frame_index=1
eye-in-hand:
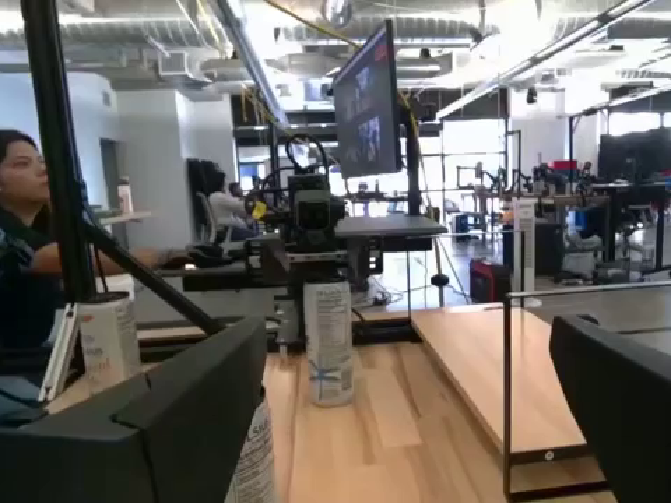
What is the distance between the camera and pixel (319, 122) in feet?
Roughly 16.6 feet.

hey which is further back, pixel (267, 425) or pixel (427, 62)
Pixel (427, 62).

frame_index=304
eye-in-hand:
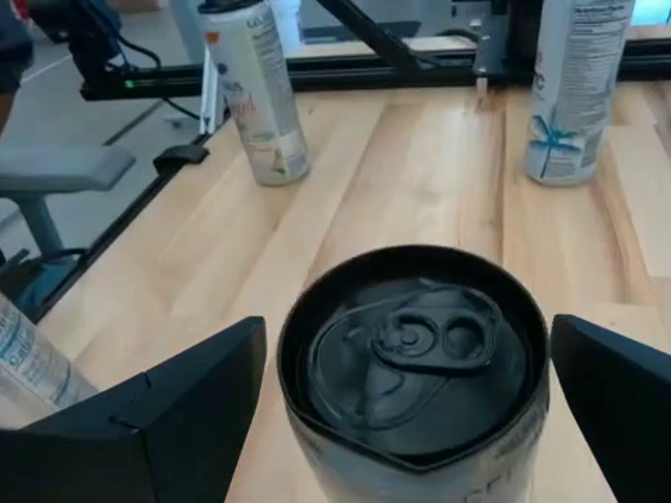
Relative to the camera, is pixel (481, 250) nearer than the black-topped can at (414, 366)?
No.

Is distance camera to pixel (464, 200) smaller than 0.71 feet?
No.

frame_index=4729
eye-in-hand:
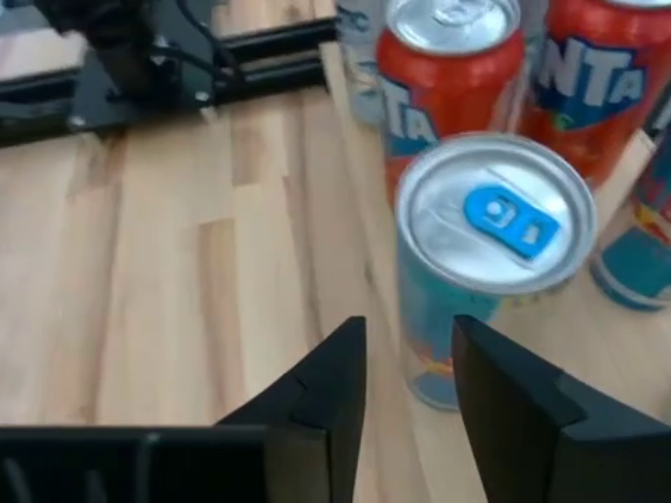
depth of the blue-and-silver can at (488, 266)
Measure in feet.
Roughly 0.4 feet.

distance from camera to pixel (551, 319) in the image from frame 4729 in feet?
Roughly 0.8 feet.

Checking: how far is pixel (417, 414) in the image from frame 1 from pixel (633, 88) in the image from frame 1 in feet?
Roughly 18.9 feet.

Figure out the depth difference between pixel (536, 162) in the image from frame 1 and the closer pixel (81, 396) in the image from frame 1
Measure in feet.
Roughly 14.3 feet.

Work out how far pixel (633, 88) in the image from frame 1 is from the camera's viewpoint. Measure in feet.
Roughly 15.8 feet.

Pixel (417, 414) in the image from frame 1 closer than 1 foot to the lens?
No.

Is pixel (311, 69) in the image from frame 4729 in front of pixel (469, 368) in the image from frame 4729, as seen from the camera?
No.

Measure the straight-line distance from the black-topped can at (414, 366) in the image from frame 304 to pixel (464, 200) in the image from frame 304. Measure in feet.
Roughly 1.0 feet.

